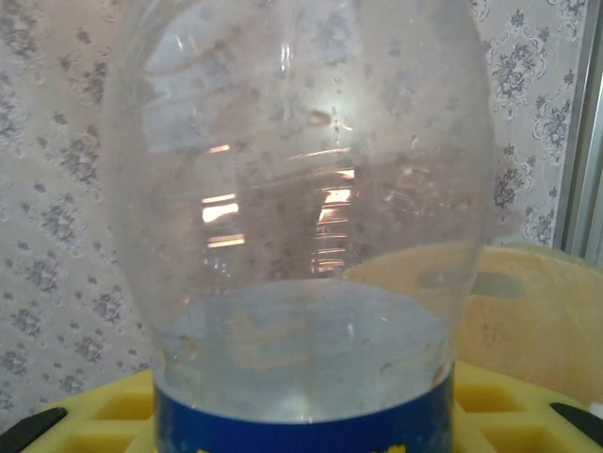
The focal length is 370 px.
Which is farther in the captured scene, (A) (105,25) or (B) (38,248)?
(B) (38,248)

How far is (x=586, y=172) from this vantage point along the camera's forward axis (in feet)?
1.314

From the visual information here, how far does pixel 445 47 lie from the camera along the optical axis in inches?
13.92

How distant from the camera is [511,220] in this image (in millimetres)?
449

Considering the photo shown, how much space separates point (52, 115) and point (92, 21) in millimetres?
106

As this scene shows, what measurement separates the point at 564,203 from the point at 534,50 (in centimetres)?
18.4

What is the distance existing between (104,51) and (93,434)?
1.262 ft

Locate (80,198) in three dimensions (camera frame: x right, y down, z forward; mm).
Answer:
(-254, -32, 417)

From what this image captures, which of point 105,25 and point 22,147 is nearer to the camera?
point 105,25

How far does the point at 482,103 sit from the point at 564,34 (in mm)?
91

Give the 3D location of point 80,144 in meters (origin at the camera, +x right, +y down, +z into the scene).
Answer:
(-0.237, -0.087, 0.389)

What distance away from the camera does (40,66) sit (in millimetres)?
353

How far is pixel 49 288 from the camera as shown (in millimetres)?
471

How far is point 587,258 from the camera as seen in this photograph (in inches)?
17.37

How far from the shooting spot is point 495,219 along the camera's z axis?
0.447 meters

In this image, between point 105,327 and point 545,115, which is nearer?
point 545,115

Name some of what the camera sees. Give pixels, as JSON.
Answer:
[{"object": "blue-capped bottle", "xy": [301, 237]}]

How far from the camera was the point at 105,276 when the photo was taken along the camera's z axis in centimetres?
46.6
